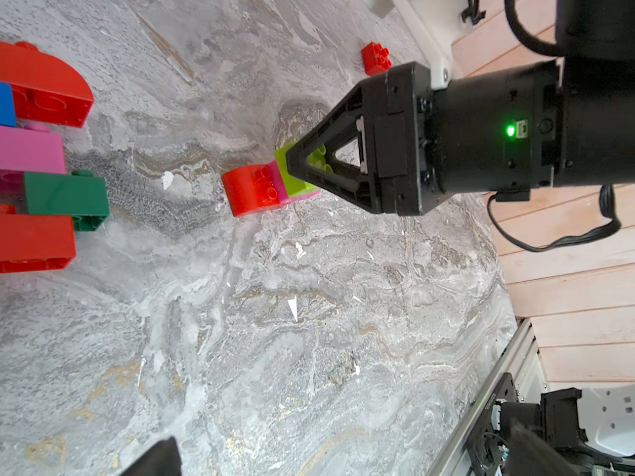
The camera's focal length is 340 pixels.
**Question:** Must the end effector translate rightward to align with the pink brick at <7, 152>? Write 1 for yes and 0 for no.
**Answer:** 0

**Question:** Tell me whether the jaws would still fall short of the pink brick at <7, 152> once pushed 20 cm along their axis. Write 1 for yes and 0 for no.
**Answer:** 0

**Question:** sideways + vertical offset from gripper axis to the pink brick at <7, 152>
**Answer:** 15.2 cm to the left, then 5.8 cm up

